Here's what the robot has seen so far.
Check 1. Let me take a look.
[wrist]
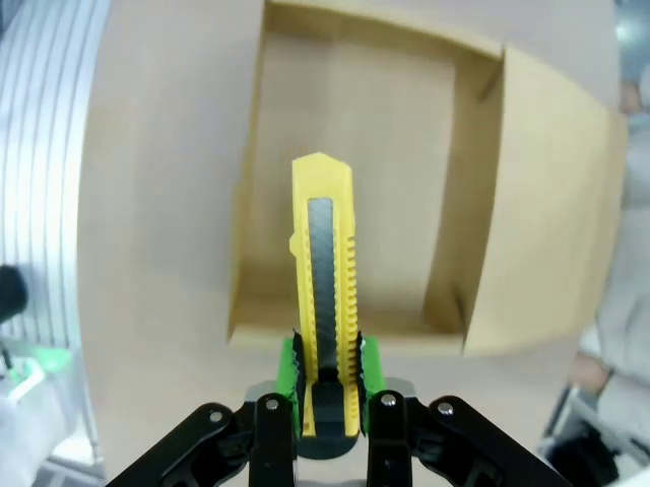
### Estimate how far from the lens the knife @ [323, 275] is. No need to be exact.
14 cm.

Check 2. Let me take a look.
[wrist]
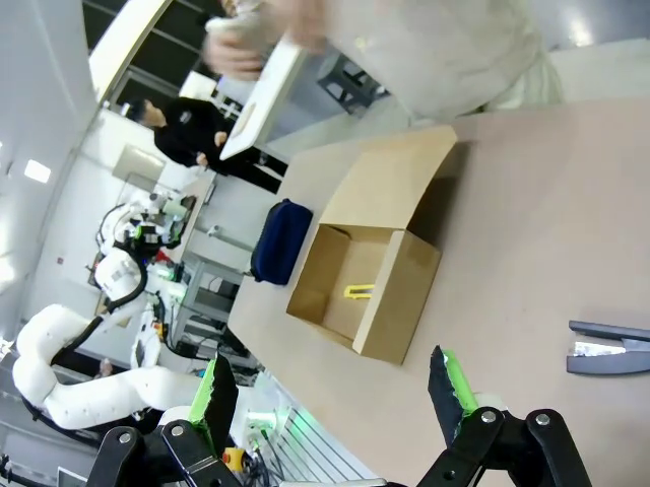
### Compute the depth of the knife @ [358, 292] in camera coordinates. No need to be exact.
67 cm.

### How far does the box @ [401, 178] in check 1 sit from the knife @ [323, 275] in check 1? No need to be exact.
22 cm.

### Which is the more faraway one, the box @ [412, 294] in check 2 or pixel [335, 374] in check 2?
Pixel [335, 374] in check 2.

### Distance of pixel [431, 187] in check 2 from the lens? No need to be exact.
61 cm.

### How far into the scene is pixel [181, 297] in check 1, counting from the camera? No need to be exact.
33 cm.

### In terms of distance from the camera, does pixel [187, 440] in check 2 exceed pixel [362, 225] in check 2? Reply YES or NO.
NO.

